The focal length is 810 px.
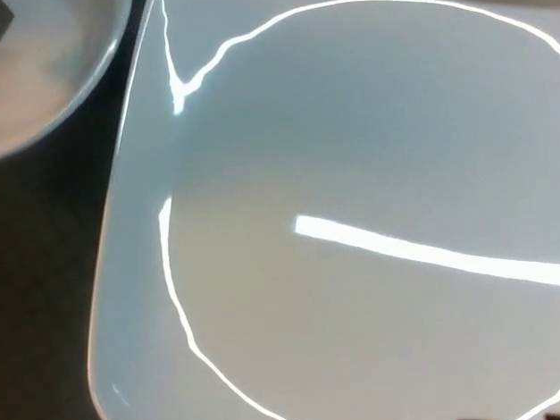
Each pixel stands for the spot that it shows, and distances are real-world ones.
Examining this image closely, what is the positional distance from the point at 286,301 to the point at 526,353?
0.329 ft

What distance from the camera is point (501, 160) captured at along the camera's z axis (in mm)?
359

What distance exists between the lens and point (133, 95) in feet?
1.17

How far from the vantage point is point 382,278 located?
348 millimetres

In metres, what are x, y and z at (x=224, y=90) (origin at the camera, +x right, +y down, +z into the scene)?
(-0.025, -0.054, 0.372)

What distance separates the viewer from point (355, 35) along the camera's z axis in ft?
1.24

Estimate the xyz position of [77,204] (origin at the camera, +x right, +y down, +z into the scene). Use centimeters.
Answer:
(-9.3, -0.3, 36.7)

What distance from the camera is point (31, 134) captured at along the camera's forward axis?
1.188 ft

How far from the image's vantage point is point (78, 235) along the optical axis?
0.36m

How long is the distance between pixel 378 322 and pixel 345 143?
0.265ft

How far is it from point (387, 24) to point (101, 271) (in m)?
0.17

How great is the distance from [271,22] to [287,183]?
0.08 meters

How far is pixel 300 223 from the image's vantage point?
356 millimetres

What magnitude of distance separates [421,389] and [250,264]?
0.290 ft

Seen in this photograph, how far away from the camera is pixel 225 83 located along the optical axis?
1.222ft

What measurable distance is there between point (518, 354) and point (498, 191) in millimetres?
70

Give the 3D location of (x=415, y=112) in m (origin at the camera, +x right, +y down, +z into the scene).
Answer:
(0.060, -0.043, 0.367)

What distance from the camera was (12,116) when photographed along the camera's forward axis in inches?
14.80
